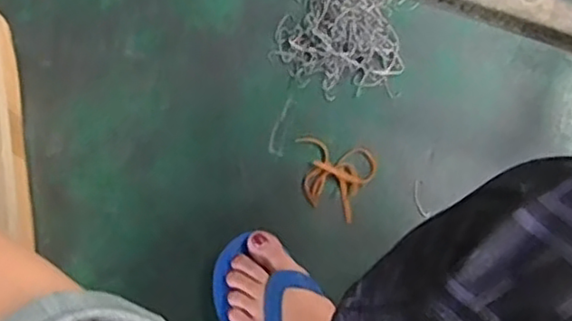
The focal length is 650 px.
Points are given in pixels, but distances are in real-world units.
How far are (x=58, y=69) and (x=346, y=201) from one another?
0.34 metres

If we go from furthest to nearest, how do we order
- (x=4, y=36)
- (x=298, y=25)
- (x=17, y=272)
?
(x=298, y=25) > (x=4, y=36) > (x=17, y=272)

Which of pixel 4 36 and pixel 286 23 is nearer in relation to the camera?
pixel 4 36

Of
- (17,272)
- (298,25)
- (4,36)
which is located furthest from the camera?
(298,25)

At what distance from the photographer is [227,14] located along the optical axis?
726 millimetres

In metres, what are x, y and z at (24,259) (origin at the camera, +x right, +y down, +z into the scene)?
(-0.151, 0.057, 0.365)

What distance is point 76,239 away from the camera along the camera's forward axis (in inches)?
26.20

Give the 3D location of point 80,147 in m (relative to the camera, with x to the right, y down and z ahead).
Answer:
(-0.224, -0.014, 0.693)

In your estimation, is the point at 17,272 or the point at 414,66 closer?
the point at 17,272

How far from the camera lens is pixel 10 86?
0.65 meters

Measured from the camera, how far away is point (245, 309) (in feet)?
2.04

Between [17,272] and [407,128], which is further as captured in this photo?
[407,128]

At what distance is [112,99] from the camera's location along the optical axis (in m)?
0.70

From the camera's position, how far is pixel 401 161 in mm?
705

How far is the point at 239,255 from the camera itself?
64.6cm

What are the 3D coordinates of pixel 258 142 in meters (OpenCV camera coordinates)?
(-0.030, -0.020, 0.703)

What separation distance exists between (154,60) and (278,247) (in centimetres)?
25.3

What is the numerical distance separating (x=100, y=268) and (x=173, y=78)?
0.22 m

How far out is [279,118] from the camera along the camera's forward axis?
705 millimetres

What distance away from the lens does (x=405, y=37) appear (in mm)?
737

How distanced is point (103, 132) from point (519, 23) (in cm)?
43.1

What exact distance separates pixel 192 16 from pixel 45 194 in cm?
25.3

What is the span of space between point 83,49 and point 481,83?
0.45 metres
